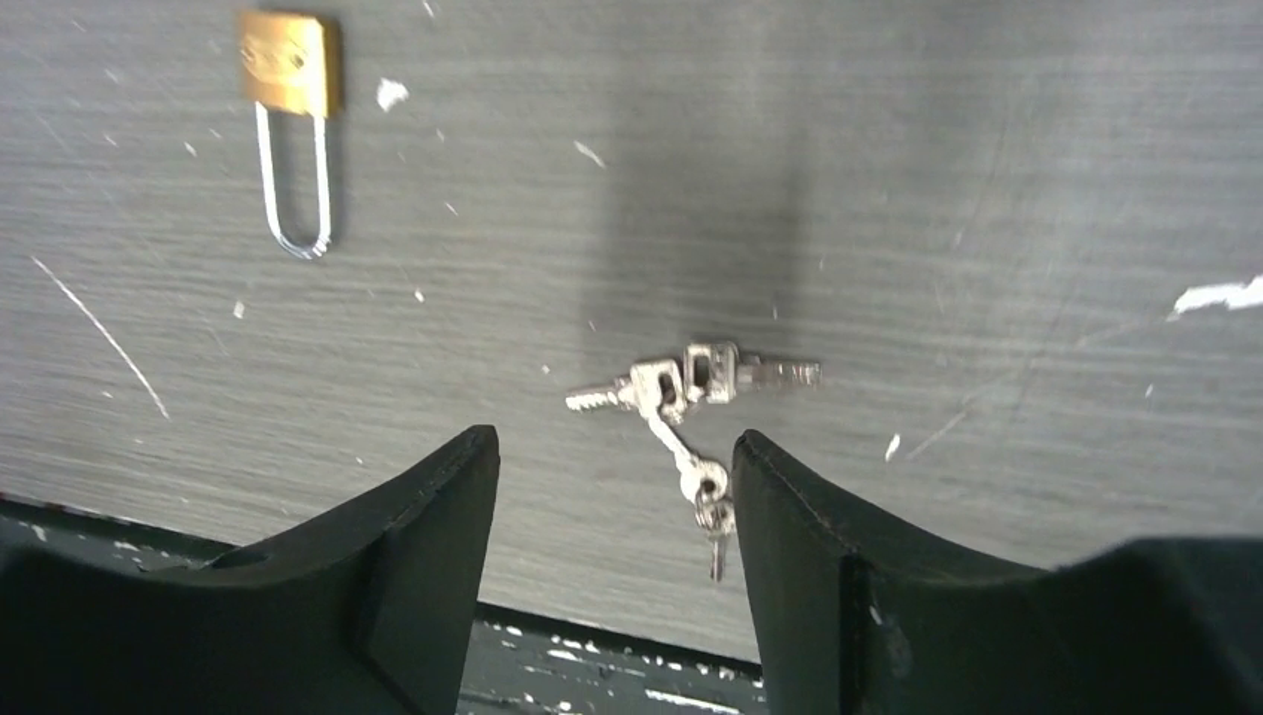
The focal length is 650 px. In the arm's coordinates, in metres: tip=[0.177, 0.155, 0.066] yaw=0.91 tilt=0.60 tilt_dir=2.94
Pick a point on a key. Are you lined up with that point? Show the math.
Key: at (721, 376)
Going straight down, the gripper lands at: (664, 365)
Offset right in the picture ≈ 0.018 m
Offset up in the picture ≈ -0.001 m
Picture right, in the arm's axes = (cos(yaw), sin(yaw)) = (cos(0.91), sin(0.91)) = (0.614, 0.790)
Picture up, in the arm's axes = (-sin(yaw), cos(yaw)) = (-0.790, 0.614)
Move = offset right × picture right + offset up × picture up = 0.018 × (0.614, 0.790) + (-0.001) × (-0.790, 0.614) = (0.012, 0.014) m
Goal = tip + move = (0.177, 0.155) + (0.012, 0.014) = (0.189, 0.169) m
Distance to move = √(0.012² + 0.014²) = 0.018 m
Lined up (within 0.02 m)? 0.018 < 0.02, so yes
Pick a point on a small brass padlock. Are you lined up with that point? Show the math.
Small brass padlock: at (291, 60)
Going straight down, the gripper lands at: (664, 365)
Offset right in the picture ≈ -0.110 m
Offset up in the picture ≈ 0.088 m
Picture right, in the arm's axes = (cos(yaw), sin(yaw)) = (cos(0.91), sin(0.91)) = (0.614, 0.790)
Picture up, in the arm's axes = (-sin(yaw), cos(yaw)) = (-0.790, 0.614)
Move = offset right × picture right + offset up × picture up = -0.110 × (0.614, 0.790) + 0.088 × (-0.790, 0.614) = (-0.137, -0.033) m
Goal = tip + move = (0.177, 0.155) + (-0.137, -0.033) = (0.040, 0.122) m
Distance to move = √((-0.137)² + (-0.033)²) = 0.141 m
Lined up (within 0.02 m)? 0.141 ≥ 0.02, so no
